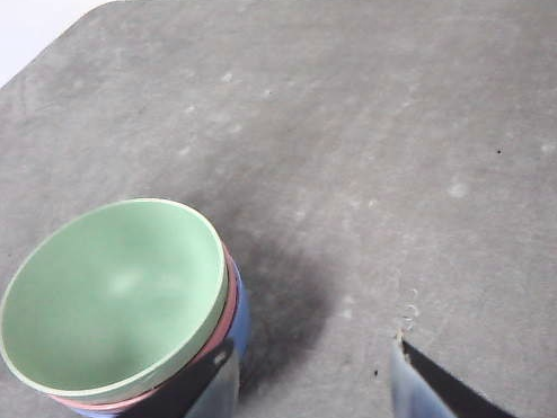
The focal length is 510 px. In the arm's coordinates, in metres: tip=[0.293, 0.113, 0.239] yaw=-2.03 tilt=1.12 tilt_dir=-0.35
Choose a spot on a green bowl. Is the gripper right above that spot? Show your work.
Green bowl: pixel (116, 300)
Going straight down, the gripper lands: below the image
Gap right in the image ≈ -0.203 m
Gap up in the image ≈ 0.178 m
Image right, in the arm's axes = (cos(yaw), sin(yaw)) = (cos(-2.03), sin(-2.03)) = (-0.443, -0.896)
Image up, in the arm's axes = (-sin(yaw), cos(yaw)) = (0.896, -0.443)
Move = gap right · image right + gap up · image up = -0.203 · (-0.443, -0.896) + 0.178 · (0.896, -0.443) = (0.249, 0.103) m
Goal = tip + move = (0.293, 0.113) + (0.249, 0.103) = (0.542, 0.216) m
Distance to move = √(0.249² + 0.103²) = 0.269 m
Lined up (within 0.02 m)? 0.269 ≥ 0.02, so no
